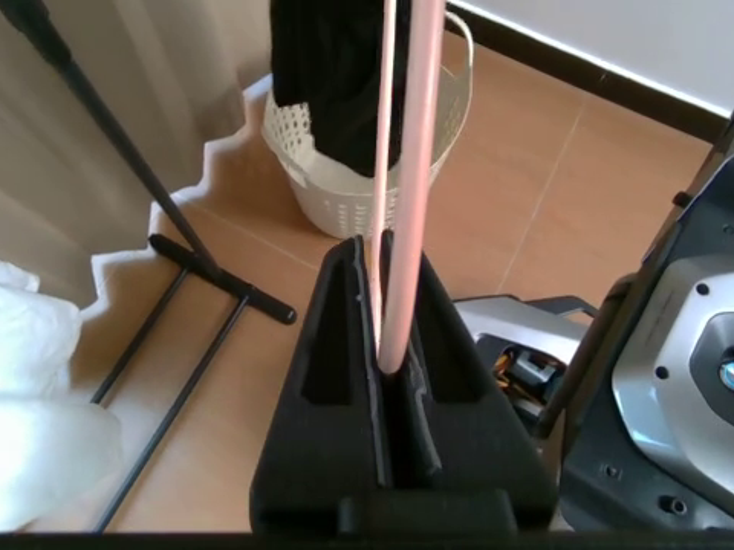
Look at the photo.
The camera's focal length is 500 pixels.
Query: I want to know how far pixel x=523, y=147 is from the camera. A rough figure will do.
Result: Approximately 137 cm.
Query: what is distance of pixel x=441, y=214 to the camera
A rough figure will do.
Result: 129 cm or so.
Query: What's the length of the vector from pixel x=139, y=335 to pixel x=139, y=503? A rough figure will do.
Result: Somewhere around 37 cm.
Query: In this picture, how far from the camera is pixel x=175, y=130? A rough figure will do.
Result: Somewhere near 105 cm.
Query: How do pixel x=445, y=226 and pixel x=207, y=260 compare, which is closer to the camera?
Result: Pixel x=207, y=260 is nearer the lens.
Query: So is pixel x=139, y=503 further from the camera than 150 cm, would you say? Yes or no?
Result: no
Query: Compute the depth of pixel x=139, y=335 in camera coordinates. A rough figure will do.
Result: I'd say 114 cm.
Query: What's the as-the-crow-flies distance from pixel x=441, y=214 to pixel x=207, y=260? A rough figure will do.
Result: I'd say 59 cm.
